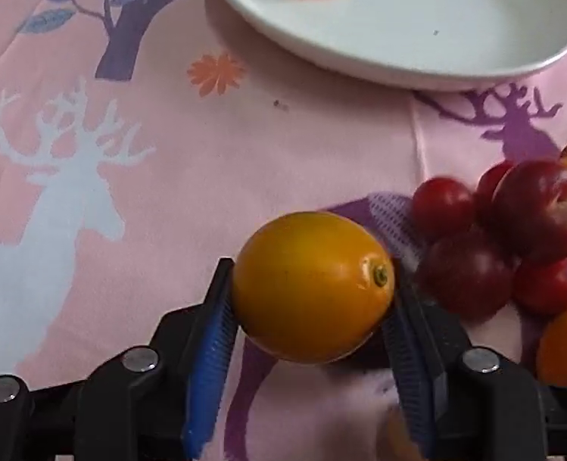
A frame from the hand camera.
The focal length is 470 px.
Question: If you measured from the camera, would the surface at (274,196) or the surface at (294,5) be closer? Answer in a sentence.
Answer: Pretty sure it's the surface at (274,196).

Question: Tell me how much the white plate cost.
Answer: I can't tell what the white plate cost from the photo.

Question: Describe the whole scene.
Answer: A black and blue gripper is around a shiny yellow-orange fruit over a pink cloth printed with deer and trees. A cluster of round red and dark purplish fruits sits on the right, and part of a white plate shows at the top.

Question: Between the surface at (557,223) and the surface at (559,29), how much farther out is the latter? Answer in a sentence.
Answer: It's 96 mm deeper.

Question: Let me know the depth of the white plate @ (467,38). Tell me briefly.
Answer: Maybe 262 mm.

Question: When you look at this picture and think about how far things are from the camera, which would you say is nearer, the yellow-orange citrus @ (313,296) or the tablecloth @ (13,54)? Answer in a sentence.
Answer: The closer one is the yellow-orange citrus.

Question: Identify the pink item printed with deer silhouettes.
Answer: It looks like a tablecloth or a similar piece of fabric covering the surface.

